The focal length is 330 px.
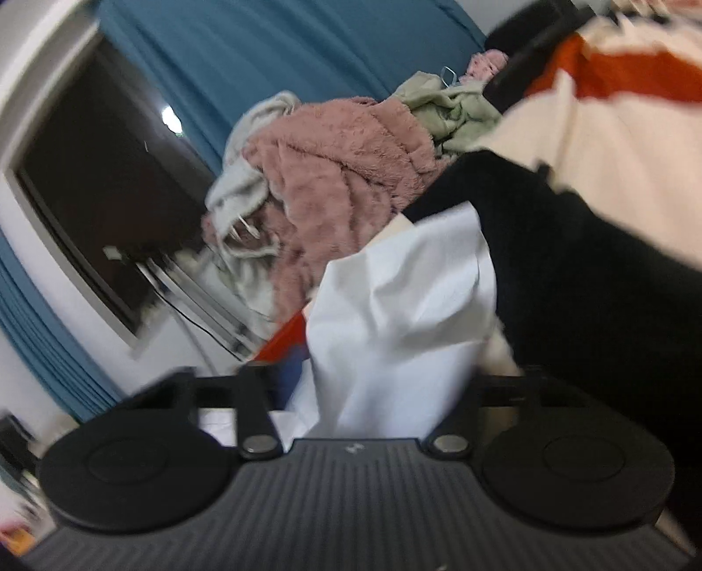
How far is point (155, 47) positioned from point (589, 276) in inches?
67.86

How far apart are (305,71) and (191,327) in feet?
3.812

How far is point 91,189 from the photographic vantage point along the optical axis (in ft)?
4.156

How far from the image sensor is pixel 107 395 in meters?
1.293

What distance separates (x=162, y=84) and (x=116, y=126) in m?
0.439

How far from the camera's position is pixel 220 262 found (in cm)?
110.3

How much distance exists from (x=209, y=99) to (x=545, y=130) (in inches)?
53.48

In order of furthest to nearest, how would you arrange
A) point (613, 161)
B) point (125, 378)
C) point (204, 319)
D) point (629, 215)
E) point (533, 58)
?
1. point (125, 378)
2. point (204, 319)
3. point (533, 58)
4. point (613, 161)
5. point (629, 215)

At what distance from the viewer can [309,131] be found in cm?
78.7

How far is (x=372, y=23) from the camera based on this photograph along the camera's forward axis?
1174mm

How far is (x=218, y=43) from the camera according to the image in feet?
3.545

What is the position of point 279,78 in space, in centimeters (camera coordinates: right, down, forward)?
(-33.0, -82.0, 118.2)

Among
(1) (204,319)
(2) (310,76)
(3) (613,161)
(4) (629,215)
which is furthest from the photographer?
(2) (310,76)

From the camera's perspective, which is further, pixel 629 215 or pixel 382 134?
pixel 382 134

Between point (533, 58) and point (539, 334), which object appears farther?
point (533, 58)

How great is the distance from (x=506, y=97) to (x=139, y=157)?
5.262ft

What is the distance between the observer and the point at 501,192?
194 mm

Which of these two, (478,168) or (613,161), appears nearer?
(613,161)

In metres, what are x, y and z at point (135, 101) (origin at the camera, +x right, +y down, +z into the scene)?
(-1.138, -0.876, 1.220)

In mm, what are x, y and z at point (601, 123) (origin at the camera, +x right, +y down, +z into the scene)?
(169, -103, 161)

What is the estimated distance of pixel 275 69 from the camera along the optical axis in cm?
117.0

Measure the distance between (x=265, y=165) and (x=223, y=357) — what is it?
83.0cm

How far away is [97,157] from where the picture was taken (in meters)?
1.242
